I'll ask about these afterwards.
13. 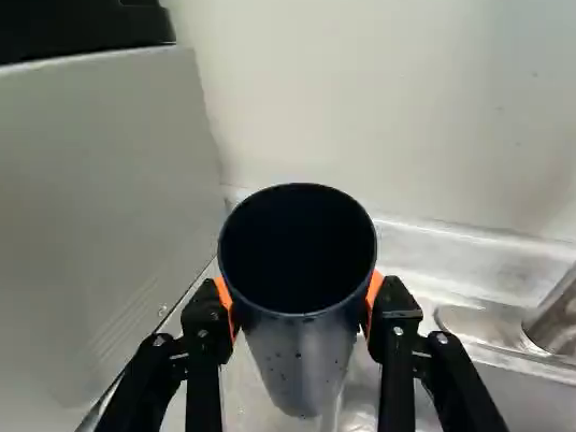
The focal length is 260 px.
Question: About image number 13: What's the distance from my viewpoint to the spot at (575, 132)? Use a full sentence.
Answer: Relative to the camera, the spot at (575, 132) sits at a depth of 27.8 cm.

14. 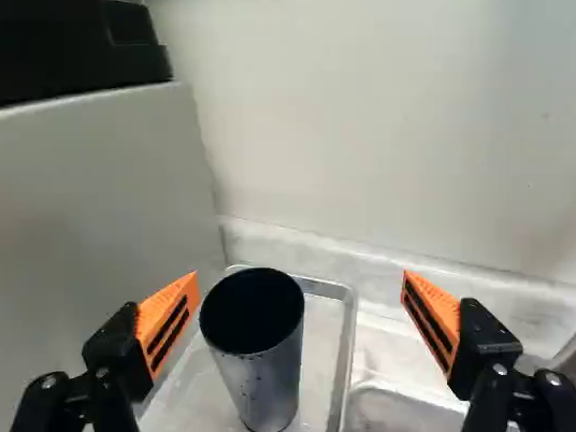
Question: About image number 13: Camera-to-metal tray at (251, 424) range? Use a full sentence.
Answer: The range from the camera to the metal tray at (251, 424) is 26.5 cm.

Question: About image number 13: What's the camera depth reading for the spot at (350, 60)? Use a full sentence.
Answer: The spot at (350, 60) appears at a camera distance of 32.0 cm.

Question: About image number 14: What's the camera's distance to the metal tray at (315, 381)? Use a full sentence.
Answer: The metal tray at (315, 381) is at a depth of 31.9 cm.

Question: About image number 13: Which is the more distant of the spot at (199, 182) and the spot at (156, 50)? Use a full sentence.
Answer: Seen from the camera, of the spot at (199, 182) and the spot at (156, 50) the further one is the spot at (199, 182).

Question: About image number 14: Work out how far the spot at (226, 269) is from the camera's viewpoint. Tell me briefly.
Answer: The spot at (226, 269) is at a depth of 46.1 cm.

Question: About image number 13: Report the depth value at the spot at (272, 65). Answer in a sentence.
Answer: The distance between the camera and the spot at (272, 65) comes out to 35.7 cm.

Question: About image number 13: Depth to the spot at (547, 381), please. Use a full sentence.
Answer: Measured from the camera, the spot at (547, 381) is 29.2 cm away.

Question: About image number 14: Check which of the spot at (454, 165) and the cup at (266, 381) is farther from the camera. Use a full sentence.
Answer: As for the spot at (454, 165) and the cup at (266, 381), the farther away is the spot at (454, 165).

